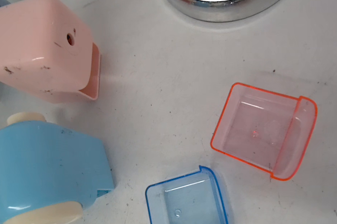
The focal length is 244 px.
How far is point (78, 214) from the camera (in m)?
0.175
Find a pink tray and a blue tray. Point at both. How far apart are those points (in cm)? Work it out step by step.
Pink tray: pixel (264, 130), depth ≈ 20.1 cm
Blue tray: pixel (188, 210), depth ≈ 20.6 cm
Gap in the image plane ≈ 8.8 cm
Depth gap = 20.6 − 20.1 = 0.5 cm
Total distance = √(gap in the image plane² + depth gap²) = √(8.8² + 0.5²) = 8.8 cm
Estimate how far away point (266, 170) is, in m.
0.192
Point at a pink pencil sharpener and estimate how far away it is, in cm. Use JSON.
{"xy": [38, 44], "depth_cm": 17.1}
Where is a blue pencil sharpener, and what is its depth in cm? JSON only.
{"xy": [43, 168], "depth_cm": 15.8}
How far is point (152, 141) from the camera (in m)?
0.223
